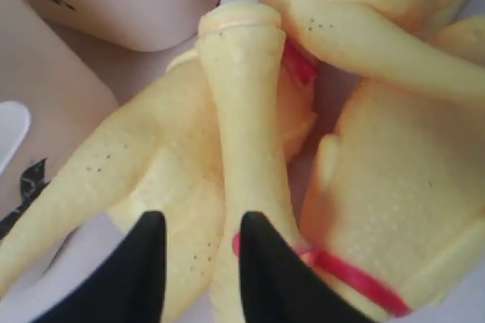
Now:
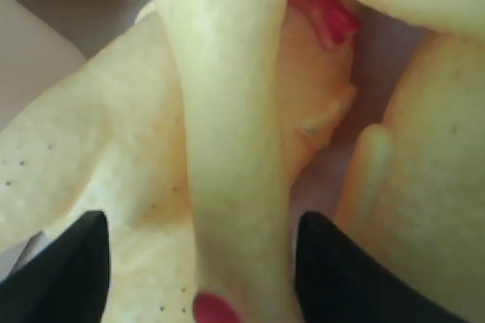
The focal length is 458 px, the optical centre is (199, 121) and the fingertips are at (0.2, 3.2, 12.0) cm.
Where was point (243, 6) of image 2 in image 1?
[263, 61]
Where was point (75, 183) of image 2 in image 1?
[140, 171]
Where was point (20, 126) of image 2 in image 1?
[103, 133]
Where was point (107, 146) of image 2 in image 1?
[160, 147]
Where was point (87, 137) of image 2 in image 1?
[148, 141]
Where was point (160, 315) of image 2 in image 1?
[194, 262]
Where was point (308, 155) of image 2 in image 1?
[287, 158]
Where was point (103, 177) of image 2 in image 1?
[157, 168]
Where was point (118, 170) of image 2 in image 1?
[167, 163]
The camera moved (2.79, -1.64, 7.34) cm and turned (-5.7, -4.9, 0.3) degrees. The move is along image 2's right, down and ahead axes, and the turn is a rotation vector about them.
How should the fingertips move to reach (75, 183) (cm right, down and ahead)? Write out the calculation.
Same point in image 1: (140, 171)
Lens distortion: small
With the camera's turn undone = (140, 171) rotated by (5.7, 4.9, -0.3) degrees = (180, 125)
Parallax in x = 180 − 75 = 105 px
Pixels from centre = 180 − 199 = -19 px
Depth = (focal length × move right − pixels from centre × move ahead) / parallax = (458 × 2.79 − (-19) × 7.34) / 105 = (1277.82 − (-139.46)) / 105 = 1417.28 / 105 = 13.5 cm
Right of the camera = (x − centre x) × depth / focal length = (75 − 199) × 13.5 / 458 = -3.7 cm
Down from the camera = (y − centre y) × depth / focal length = (183 − 121) × 13.5 / 458 = 1.8 cm
From the fingertips = (right, down, depth) − fingertips = (-3.7, 1.8, 13.5) − (0.2, 3.2, 12.0) = (-3.9, -1.4, 1.5) cm
Between the fingers? no
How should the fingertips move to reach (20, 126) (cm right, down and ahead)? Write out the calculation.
Same point in image 1: (103, 133)
Lens distortion: small
With the camera's turn undone = (103, 133) rotated by (5.7, 4.9, -0.3) degrees = (143, 88)
Parallax in x = 143 − 20 = 123 px
Pixels from centre = 143 − 199 = -56 px
Depth = (focal length × move right − pixels from centre × move ahead) / parallax = (458 × 2.79 − (-56) × 7.34) / 123 = (1277.82 − (-411.04)) / 123 = 1688.86 / 123 = 13.7 cm
Right of the camera = (x − centre x) × depth / focal length = (20 − 199) × 13.7 / 458 = -5.4 cm
Down from the camera = (y − centre y) × depth / focal length = (126 − 121) × 13.7 / 458 = 0.1 cm
From the fingertips = (right, down, depth) − fingertips = (-5.4, 0.1, 13.7) − (0.2, 3.2, 12.0) = (-5.6, -3.1, 1.7) cm
Between the fingers? no
